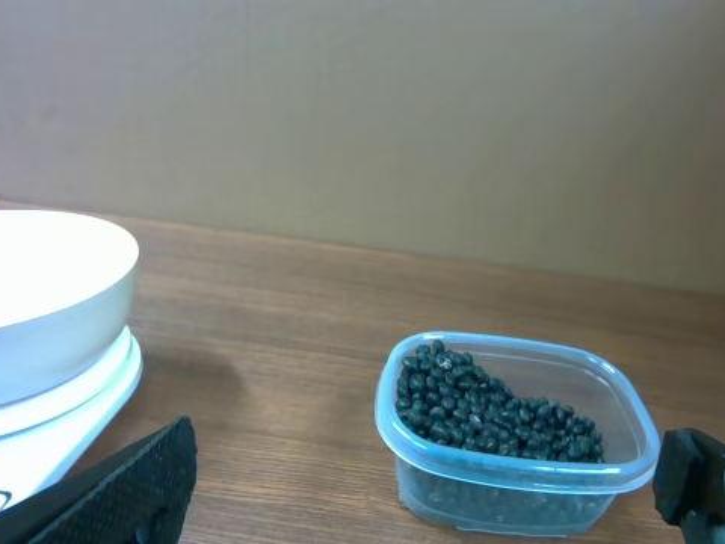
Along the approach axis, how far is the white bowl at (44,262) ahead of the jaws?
25.3 cm
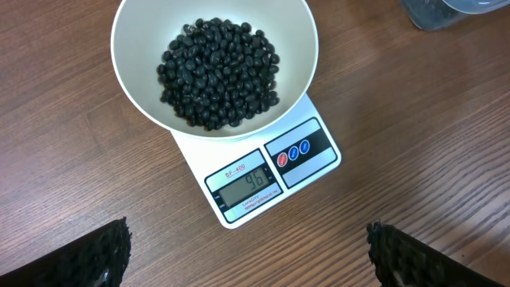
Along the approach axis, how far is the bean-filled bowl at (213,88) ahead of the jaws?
18.4 cm
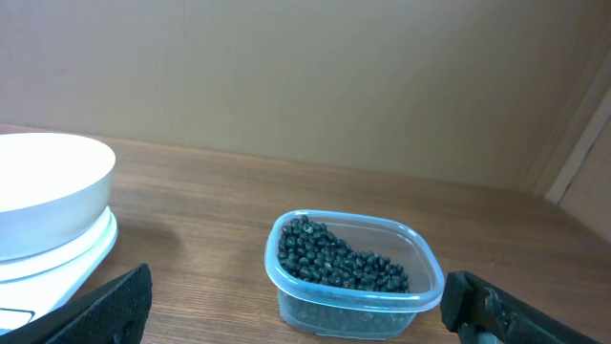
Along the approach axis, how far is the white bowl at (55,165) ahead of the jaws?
25.3 cm
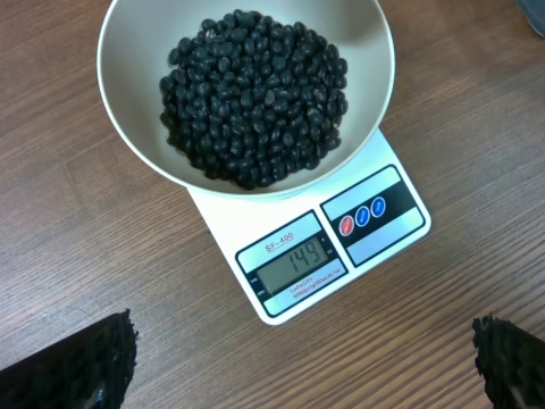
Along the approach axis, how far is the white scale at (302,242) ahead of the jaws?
16.5 cm
